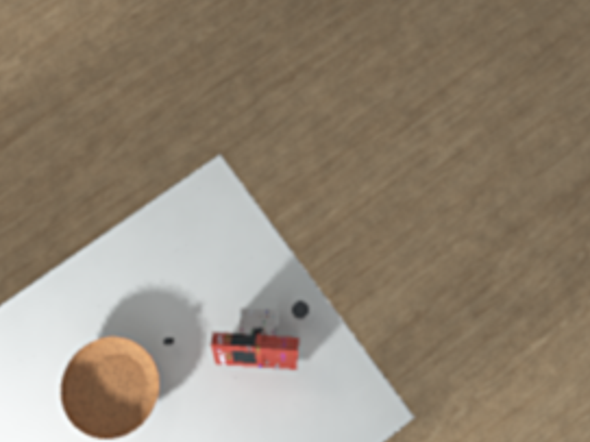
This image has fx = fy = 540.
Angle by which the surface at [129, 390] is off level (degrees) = 0°
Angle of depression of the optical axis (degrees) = 79°
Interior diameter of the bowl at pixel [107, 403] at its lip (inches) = 6.6 inches
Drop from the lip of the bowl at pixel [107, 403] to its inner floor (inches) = 1.4 inches
